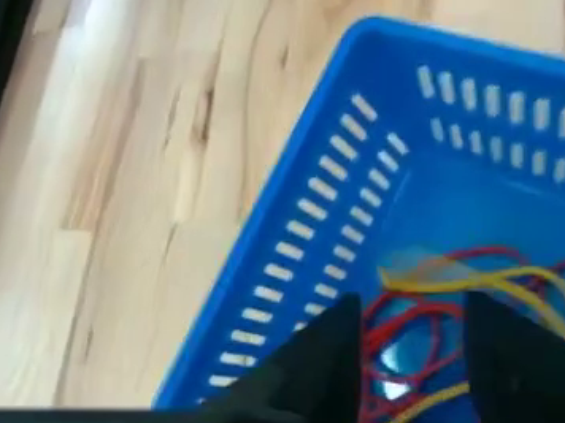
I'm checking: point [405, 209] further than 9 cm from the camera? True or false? true
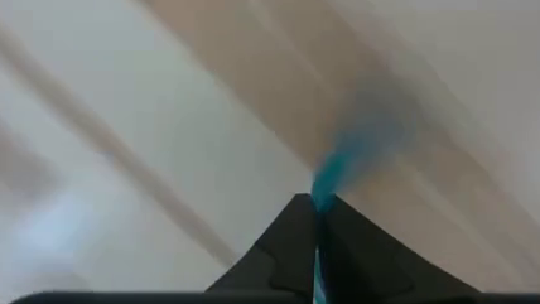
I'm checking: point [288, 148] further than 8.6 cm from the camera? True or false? true
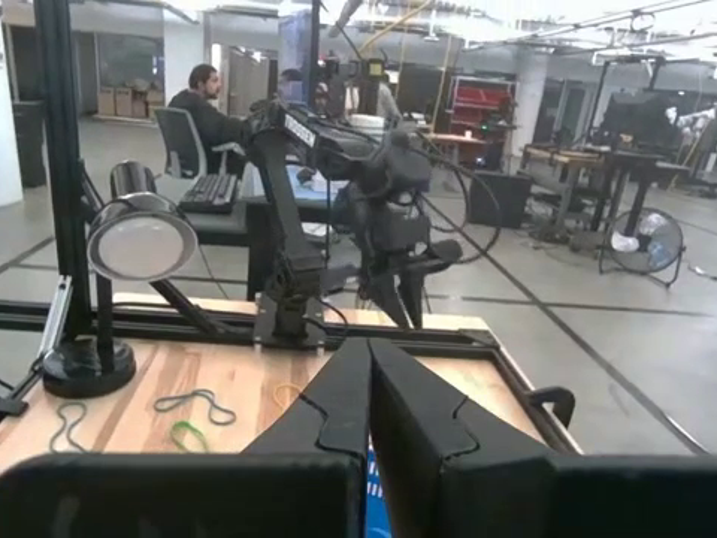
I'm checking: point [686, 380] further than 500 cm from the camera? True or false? false
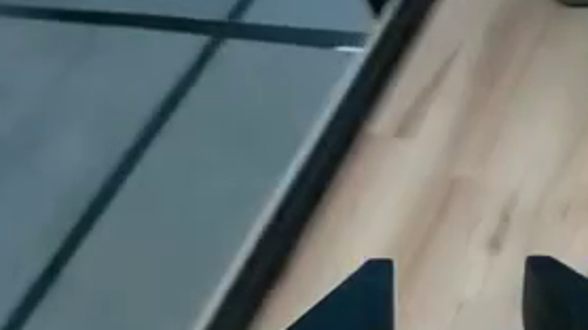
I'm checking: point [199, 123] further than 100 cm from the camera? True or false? true
